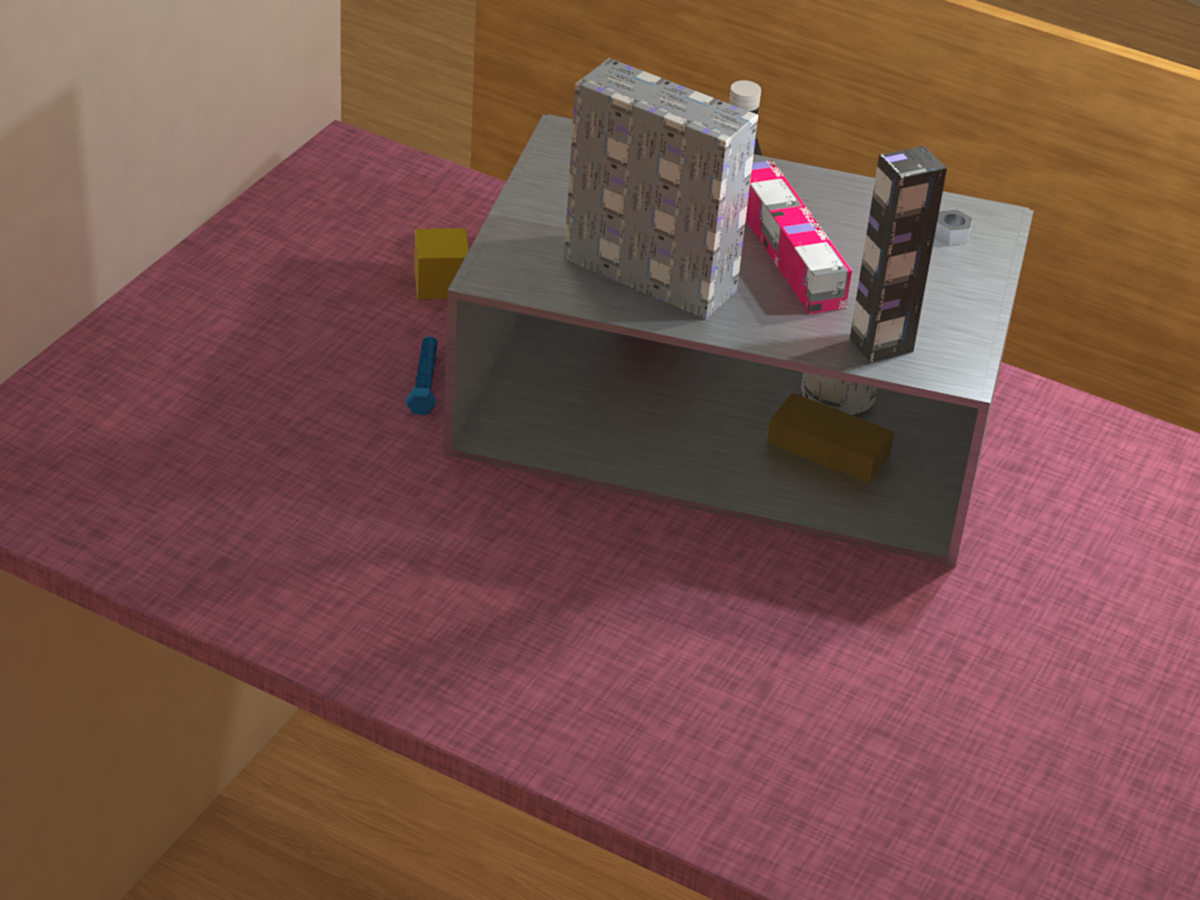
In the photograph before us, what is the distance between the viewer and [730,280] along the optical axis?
218.0 centimetres

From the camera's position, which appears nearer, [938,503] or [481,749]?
[481,749]

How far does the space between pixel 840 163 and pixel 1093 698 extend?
3.105ft

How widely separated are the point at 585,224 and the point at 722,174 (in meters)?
0.17

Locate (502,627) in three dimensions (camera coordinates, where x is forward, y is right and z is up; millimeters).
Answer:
(2124, -85, -155)

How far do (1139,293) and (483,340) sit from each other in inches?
33.19

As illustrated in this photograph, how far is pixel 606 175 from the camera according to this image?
7.026 ft

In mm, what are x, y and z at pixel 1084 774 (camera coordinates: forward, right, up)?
(2032, 406, -272)

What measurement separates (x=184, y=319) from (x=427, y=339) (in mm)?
249

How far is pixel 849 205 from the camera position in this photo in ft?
7.62

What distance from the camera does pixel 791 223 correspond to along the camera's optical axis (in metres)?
2.22

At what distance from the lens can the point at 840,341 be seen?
7.070 ft

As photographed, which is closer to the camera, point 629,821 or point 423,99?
point 629,821

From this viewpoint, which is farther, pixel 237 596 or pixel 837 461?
pixel 837 461

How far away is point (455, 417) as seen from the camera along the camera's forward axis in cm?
227.7

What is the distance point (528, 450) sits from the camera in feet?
7.54

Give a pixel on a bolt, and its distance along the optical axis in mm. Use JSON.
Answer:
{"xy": [424, 378], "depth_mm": 2356}

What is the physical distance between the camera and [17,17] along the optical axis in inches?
85.00

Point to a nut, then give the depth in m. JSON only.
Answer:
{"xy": [953, 227], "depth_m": 2.275}
